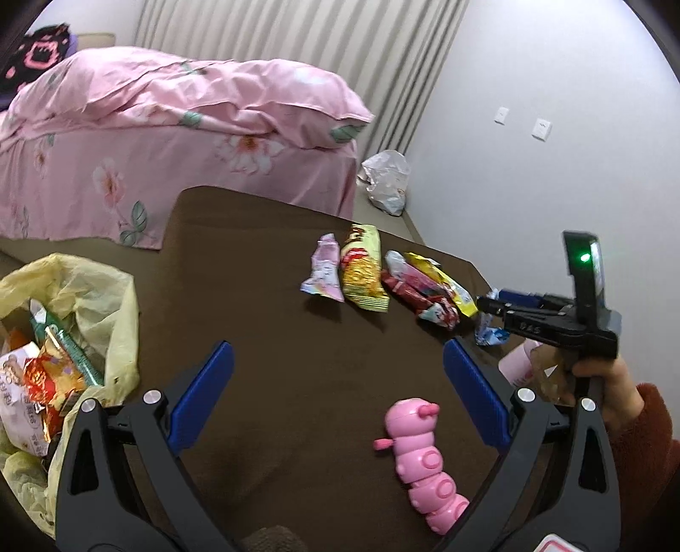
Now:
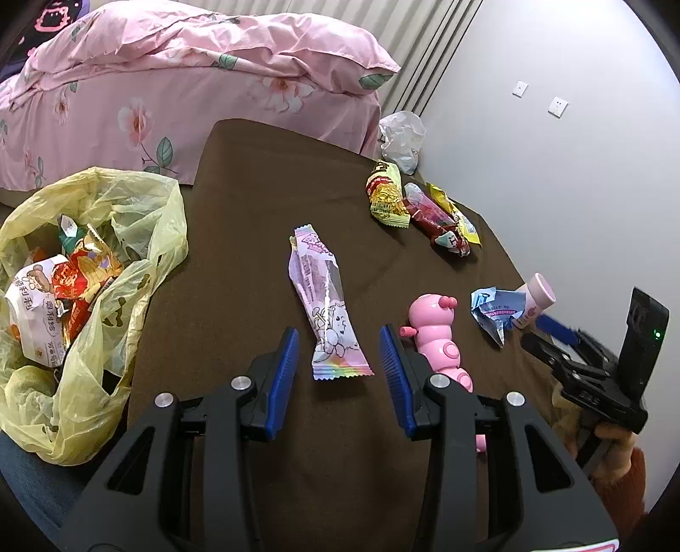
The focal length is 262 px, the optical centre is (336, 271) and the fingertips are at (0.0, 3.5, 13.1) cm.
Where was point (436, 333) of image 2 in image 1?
[416, 443]
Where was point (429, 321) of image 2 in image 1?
[407, 432]
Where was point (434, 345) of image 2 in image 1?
[413, 455]
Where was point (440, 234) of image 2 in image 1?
[425, 308]
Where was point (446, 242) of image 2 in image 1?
[432, 317]
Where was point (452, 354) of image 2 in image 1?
[432, 464]
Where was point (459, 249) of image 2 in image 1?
[446, 322]
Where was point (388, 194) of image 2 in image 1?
[362, 274]
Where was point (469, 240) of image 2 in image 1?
[463, 311]
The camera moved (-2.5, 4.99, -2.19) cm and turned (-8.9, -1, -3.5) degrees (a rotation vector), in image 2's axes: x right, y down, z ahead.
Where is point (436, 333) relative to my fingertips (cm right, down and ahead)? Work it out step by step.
Same point in image 1: (416, 443)
Lens distortion: too large to triangulate
Depth by eye ~ 17.9 cm
Right of the camera ~ 7.3 cm
Down from the camera ~ 4.6 cm
Offset = (right, down, depth) - fingertips = (7.3, 4.6, 17.9) - (0.0, 3.5, 13.1) = (7.3, 1.1, 4.8) cm
Between the fingers? no
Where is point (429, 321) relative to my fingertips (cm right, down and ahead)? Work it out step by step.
Same point in image 1: (407, 432)
Lens distortion: too large to triangulate
Depth by eye ~ 18.4 cm
Right of the camera ~ 6.9 cm
Down from the camera ~ 3.8 cm
Offset = (right, down, depth) - fingertips = (6.9, 3.8, 18.4) - (0.0, 3.5, 13.1) = (6.9, 0.3, 5.3) cm
Between the fingers? no
